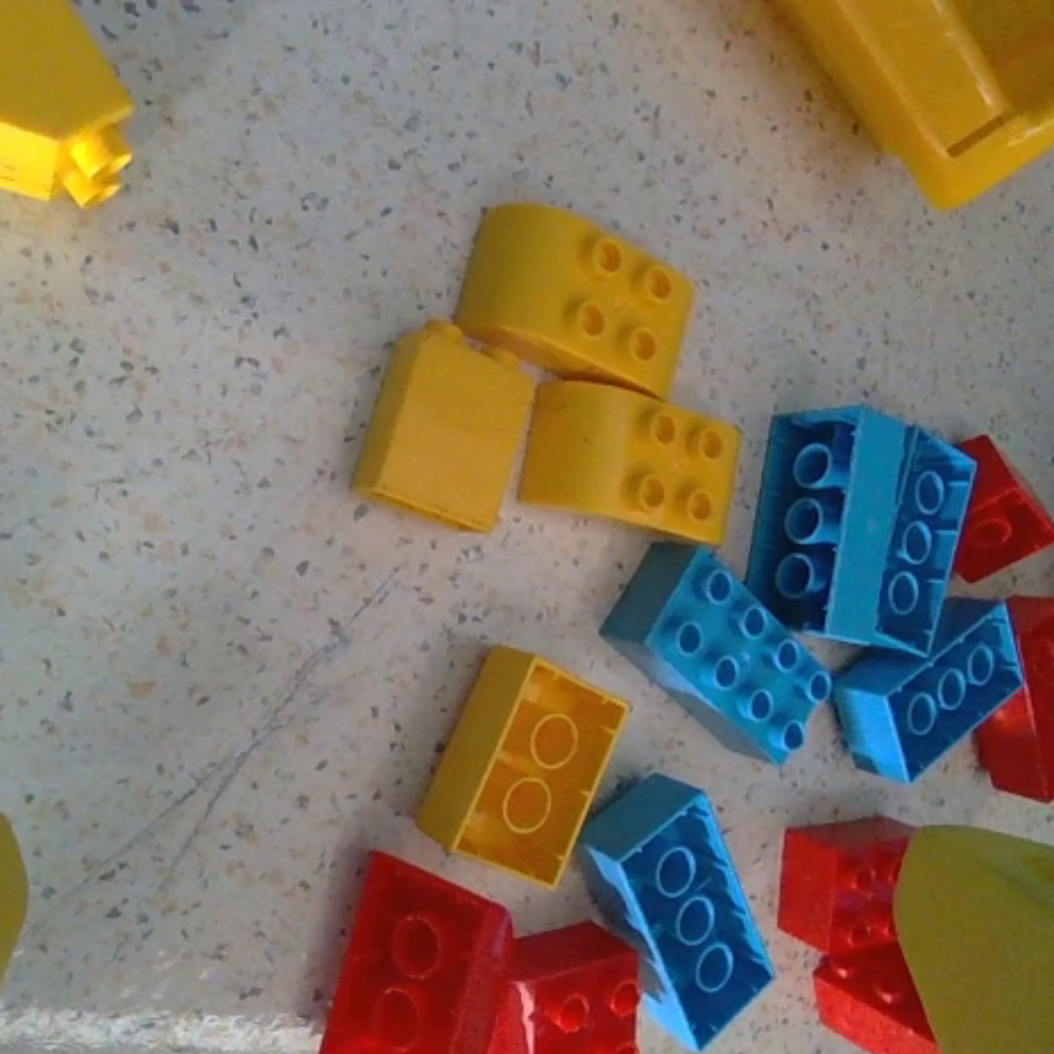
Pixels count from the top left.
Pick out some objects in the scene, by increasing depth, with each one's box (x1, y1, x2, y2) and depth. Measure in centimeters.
yellow toy brick: [354, 322, 533, 530]; 19.8 cm
yellow toy brick: [417, 646, 630, 886]; 20.3 cm
yellow toy brick: [456, 204, 694, 399]; 20.6 cm
yellow toy brick: [519, 381, 739, 544]; 21.6 cm
blue toy brick: [580, 775, 775, 1049]; 22.2 cm
blue toy brick: [601, 542, 832, 764]; 22.6 cm
red toy brick: [777, 816, 916, 954]; 25.8 cm
blue toy brick: [879, 428, 977, 655]; 26.6 cm
blue toy brick: [834, 598, 1022, 782]; 26.8 cm

